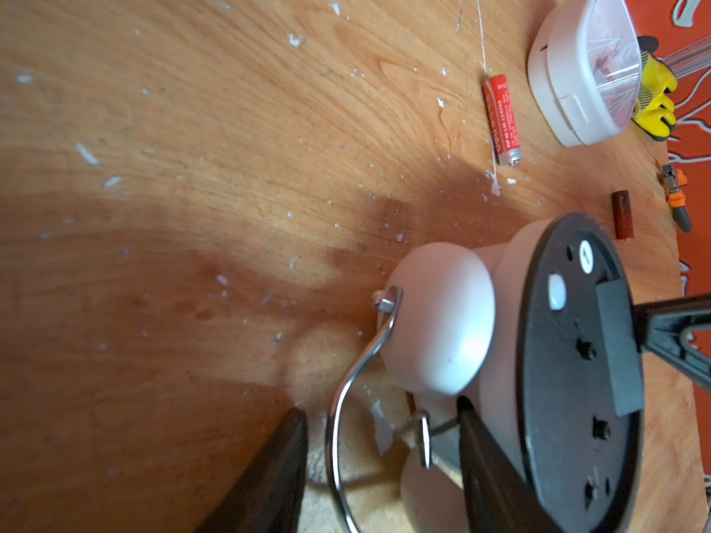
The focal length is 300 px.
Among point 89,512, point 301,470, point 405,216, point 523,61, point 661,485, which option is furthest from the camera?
point 661,485

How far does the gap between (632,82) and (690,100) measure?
539mm

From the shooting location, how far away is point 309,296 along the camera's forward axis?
0.350 ft

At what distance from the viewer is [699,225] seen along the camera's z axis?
0.48 meters

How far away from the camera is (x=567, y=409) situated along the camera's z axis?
0.09m

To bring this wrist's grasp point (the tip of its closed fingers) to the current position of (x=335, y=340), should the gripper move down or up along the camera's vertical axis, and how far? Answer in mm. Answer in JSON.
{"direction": "up", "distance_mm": 23}

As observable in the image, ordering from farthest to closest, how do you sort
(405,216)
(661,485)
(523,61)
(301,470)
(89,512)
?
1. (661,485)
2. (523,61)
3. (405,216)
4. (301,470)
5. (89,512)

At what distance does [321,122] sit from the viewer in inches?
4.49

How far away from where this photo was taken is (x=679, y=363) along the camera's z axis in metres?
0.13

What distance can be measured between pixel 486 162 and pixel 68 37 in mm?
175

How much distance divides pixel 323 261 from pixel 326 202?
2.1 cm

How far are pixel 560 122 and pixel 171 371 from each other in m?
0.27

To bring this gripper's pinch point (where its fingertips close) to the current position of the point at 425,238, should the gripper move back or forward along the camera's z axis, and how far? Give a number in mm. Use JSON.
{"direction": "forward", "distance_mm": 43}

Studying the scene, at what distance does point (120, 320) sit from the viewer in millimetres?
80

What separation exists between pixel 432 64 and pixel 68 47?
140 mm

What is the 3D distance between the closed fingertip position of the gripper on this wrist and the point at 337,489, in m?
0.02

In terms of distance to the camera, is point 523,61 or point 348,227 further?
point 523,61

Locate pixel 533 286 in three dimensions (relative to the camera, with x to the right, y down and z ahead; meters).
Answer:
(0.054, 0.006, 0.086)

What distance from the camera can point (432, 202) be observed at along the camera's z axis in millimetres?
143

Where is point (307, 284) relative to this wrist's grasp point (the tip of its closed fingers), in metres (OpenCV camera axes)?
(-0.026, -0.042, 0.010)

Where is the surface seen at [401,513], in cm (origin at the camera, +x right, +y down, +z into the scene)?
(1.9, 9.2, 12.0)

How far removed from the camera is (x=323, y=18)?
0.386 feet

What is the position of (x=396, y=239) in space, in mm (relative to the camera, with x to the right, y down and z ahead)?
(19, -11, 129)

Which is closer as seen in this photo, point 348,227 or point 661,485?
point 348,227

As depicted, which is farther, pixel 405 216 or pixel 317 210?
pixel 405 216

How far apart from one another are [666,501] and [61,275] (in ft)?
1.76

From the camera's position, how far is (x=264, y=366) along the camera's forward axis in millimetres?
97
